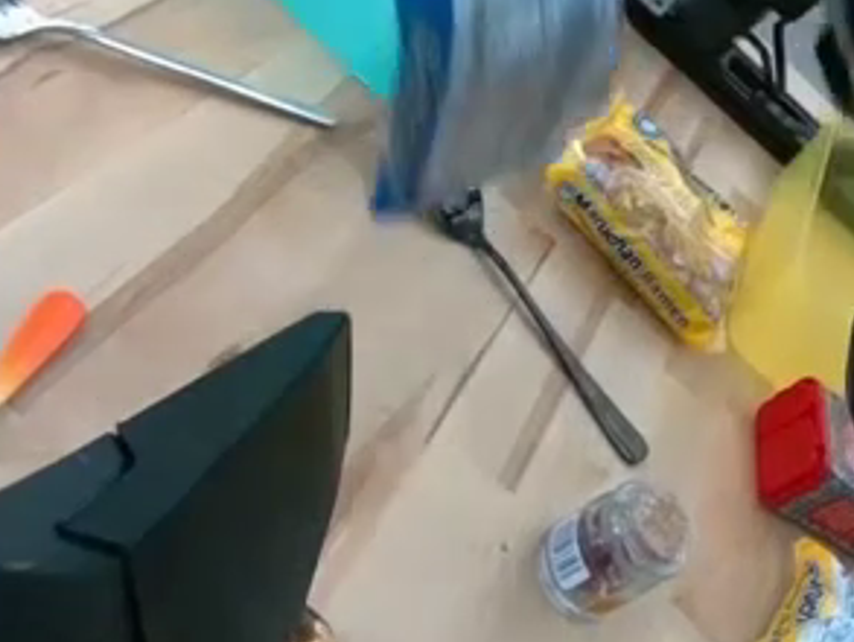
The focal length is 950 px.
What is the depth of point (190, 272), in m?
0.375
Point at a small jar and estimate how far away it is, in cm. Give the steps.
Position in the image: (616, 544)
Endpoints: (588, 506), (638, 595)
Size in the image = sqrt((638 - 588)^2 + (595 - 506)^2) = 102 px
Physical size: about 3.8 cm
Distance from the camera = focal length * physical size / size in the image = 950 * 3.8 / 102 = 35.4 cm
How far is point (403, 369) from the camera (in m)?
0.410
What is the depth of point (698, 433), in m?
0.500
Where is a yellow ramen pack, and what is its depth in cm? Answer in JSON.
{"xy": [648, 214], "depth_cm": 53.0}
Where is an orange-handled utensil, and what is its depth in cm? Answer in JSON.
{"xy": [59, 310], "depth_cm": 33.0}
